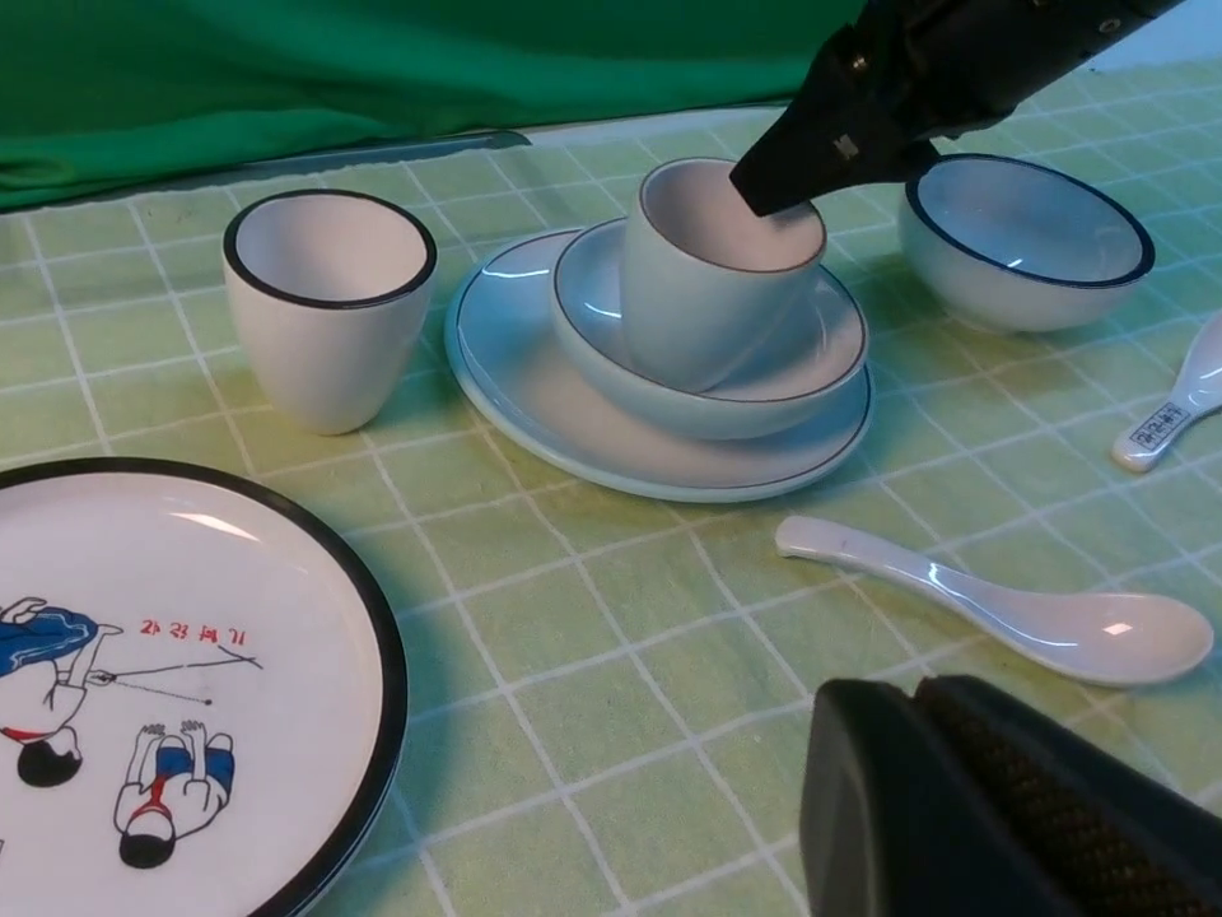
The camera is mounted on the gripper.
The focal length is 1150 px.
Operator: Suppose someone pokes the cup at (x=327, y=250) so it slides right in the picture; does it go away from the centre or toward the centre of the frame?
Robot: toward the centre
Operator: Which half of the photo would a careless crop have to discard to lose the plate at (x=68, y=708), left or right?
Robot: left
